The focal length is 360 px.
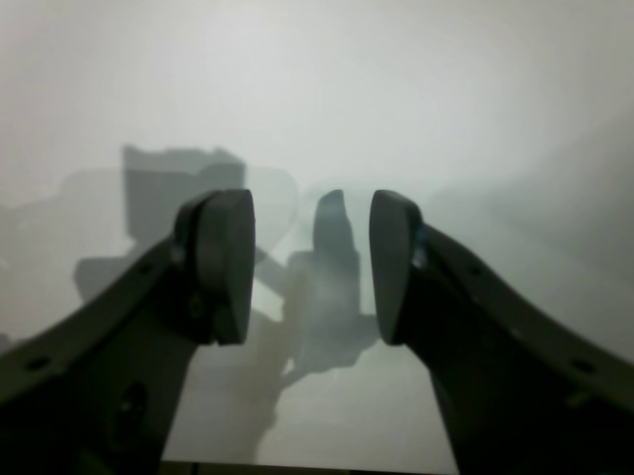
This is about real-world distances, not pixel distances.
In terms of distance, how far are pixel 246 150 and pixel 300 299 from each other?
0.204ft

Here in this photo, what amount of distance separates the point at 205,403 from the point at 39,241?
0.090 meters

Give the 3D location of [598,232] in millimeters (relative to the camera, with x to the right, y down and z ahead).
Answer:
(140, -2, 173)

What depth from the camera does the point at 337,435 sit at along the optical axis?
0.185 meters

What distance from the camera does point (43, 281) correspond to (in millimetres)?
119

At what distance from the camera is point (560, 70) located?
13.2 cm

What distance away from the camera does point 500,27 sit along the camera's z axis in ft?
0.395

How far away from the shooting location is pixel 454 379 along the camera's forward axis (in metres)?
0.074

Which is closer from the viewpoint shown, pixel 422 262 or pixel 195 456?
pixel 422 262

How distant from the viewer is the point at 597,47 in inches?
5.20

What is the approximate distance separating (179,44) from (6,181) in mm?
63

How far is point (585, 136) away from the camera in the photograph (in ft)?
0.483

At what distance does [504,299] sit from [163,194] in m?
0.101

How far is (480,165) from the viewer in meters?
0.141

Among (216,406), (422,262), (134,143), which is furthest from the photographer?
(216,406)

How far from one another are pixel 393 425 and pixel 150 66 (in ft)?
0.639

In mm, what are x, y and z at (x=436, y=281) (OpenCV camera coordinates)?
(25, 9, 75)

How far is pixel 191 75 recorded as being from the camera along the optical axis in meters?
0.105

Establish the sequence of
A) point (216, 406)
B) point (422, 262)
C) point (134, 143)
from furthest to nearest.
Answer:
1. point (216, 406)
2. point (134, 143)
3. point (422, 262)

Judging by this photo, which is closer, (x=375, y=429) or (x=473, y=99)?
(x=473, y=99)

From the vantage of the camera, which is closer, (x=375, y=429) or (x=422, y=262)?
(x=422, y=262)

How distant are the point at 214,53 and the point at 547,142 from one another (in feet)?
0.428

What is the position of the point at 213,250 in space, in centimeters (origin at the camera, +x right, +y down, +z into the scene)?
(-2.2, 0.3, 7.7)
